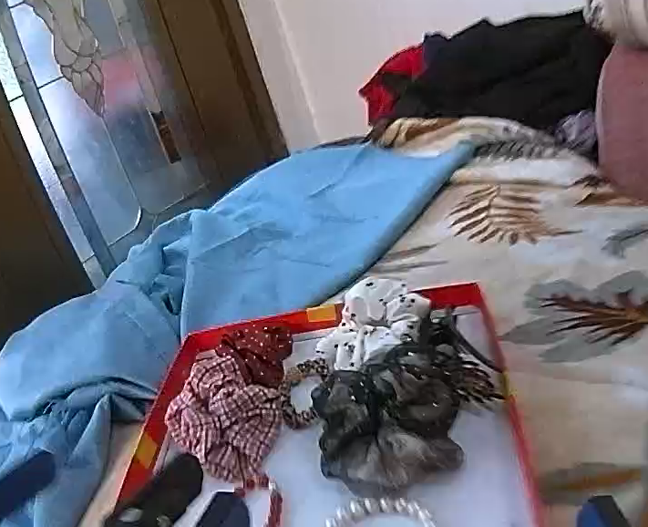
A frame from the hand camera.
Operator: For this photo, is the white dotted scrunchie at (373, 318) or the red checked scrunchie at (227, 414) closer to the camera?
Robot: the red checked scrunchie
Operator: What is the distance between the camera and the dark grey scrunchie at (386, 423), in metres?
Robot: roughly 0.32 m
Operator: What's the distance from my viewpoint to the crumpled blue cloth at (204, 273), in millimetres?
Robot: roughly 622 mm
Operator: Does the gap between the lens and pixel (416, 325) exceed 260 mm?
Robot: yes
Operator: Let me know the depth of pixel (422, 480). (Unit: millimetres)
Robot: roughly 312 mm
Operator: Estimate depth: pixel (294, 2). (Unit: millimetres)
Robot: roughly 1266 mm
